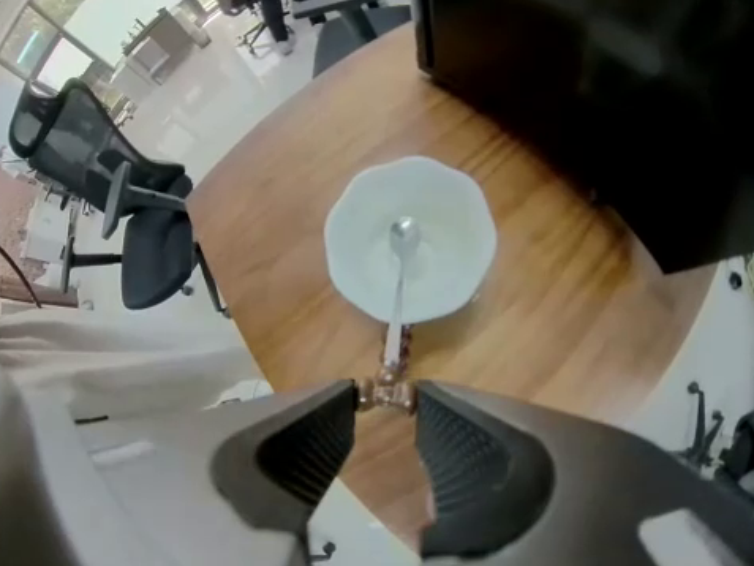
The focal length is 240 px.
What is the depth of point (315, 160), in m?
0.26
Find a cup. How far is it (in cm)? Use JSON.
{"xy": [348, 247], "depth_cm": 15.0}
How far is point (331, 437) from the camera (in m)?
0.08
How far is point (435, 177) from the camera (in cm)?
14.0
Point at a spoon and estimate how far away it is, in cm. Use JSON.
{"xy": [405, 236], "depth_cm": 14.6}
